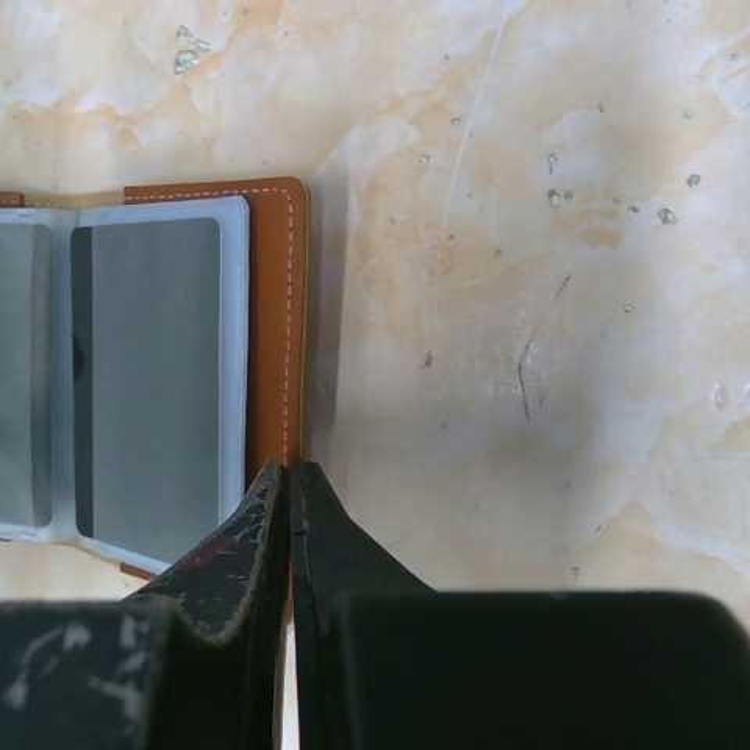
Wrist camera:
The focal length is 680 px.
Operator: How far away does the dark grey VIP card near <144, 264> sit from the point where this was shot? Roughly is fine.
Robot: 169 mm
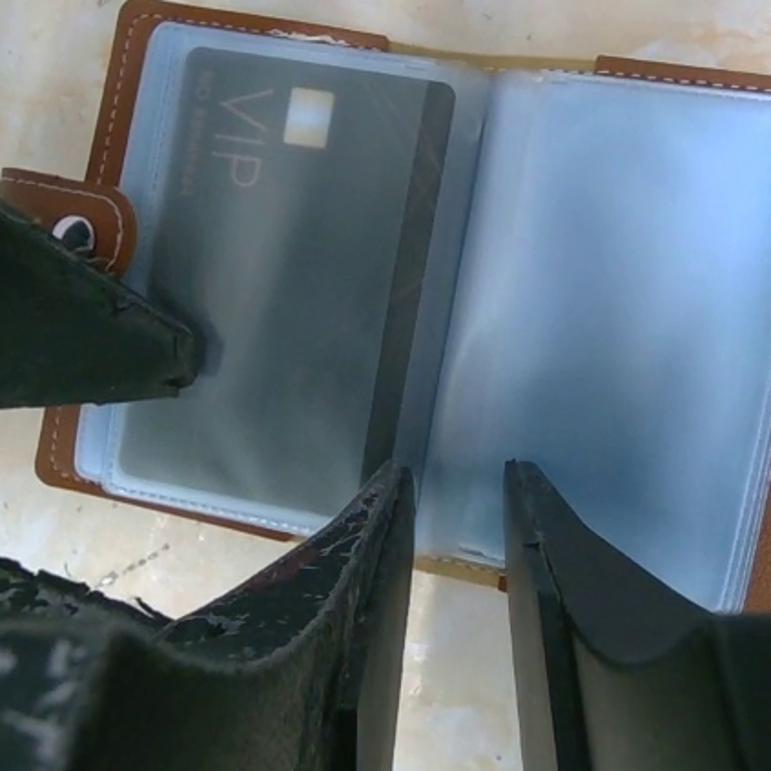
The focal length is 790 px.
Operator: How far away does the dark grey VIP card sit from the point where this was shot? Roughly is fine.
Robot: 156 mm
